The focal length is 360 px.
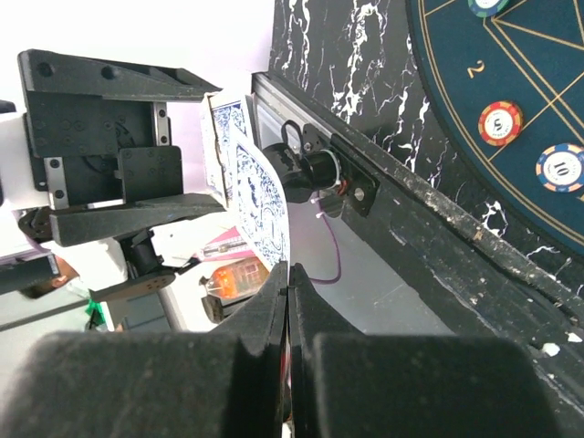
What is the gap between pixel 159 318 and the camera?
95.76 inches

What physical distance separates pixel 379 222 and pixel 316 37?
0.992 ft

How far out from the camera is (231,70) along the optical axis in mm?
733

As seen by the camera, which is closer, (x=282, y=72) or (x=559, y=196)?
(x=559, y=196)

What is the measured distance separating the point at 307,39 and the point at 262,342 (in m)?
0.60

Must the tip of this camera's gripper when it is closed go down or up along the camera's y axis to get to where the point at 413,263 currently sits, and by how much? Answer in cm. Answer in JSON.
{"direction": "down", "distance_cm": 3.7}

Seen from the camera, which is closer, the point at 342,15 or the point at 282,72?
the point at 342,15

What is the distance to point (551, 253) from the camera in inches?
13.16

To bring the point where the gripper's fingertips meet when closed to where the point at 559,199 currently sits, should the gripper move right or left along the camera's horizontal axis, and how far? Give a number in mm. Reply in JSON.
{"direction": "right", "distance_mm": 237}

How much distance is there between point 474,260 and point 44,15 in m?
0.70

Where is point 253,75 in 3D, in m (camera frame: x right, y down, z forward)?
(-0.084, -0.317, 0.766)

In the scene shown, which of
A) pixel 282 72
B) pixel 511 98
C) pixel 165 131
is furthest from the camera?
pixel 282 72

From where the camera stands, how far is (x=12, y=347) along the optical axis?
262.9 cm

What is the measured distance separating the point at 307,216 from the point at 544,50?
492 mm

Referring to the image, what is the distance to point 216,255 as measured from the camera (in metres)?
0.81

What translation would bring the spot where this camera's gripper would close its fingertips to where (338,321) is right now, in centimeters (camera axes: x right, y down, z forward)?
(1.3, 0.4, -6.3)

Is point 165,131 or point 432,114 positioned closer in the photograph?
point 165,131

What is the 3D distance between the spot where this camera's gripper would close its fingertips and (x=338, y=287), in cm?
56.6

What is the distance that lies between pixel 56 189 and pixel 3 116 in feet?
0.16

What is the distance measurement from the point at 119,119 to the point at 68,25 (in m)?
0.45

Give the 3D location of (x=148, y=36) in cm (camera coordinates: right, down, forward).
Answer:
(-25.1, -32.5, 61.7)

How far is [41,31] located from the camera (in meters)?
0.54

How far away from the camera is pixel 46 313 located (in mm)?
2767

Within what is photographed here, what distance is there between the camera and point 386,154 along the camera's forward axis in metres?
0.49

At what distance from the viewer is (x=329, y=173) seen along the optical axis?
56.5 cm

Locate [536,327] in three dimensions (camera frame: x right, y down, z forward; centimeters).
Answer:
(25.5, 10.9, 37.0)

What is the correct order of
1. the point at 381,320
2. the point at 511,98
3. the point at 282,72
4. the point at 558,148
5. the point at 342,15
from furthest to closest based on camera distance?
1. the point at 282,72
2. the point at 381,320
3. the point at 342,15
4. the point at 511,98
5. the point at 558,148
